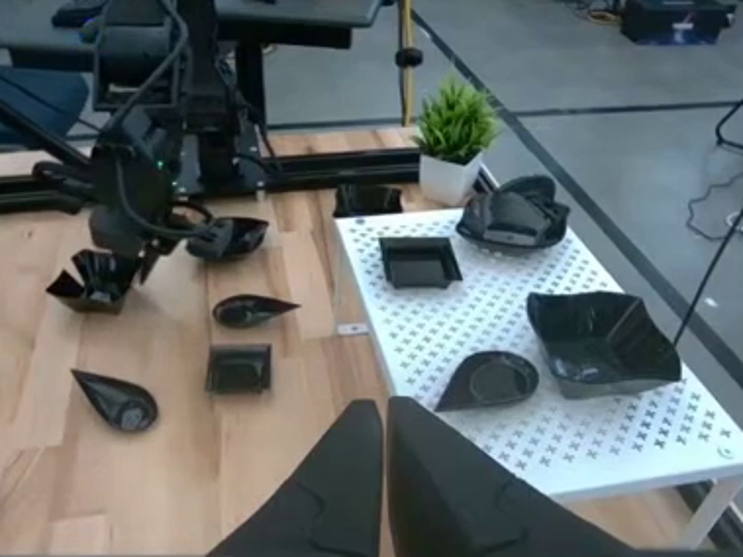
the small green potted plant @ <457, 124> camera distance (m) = 0.810
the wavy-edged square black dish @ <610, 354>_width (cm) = 8.2
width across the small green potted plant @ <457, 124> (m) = 0.090
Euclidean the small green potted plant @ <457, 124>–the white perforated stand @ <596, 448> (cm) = 52.1
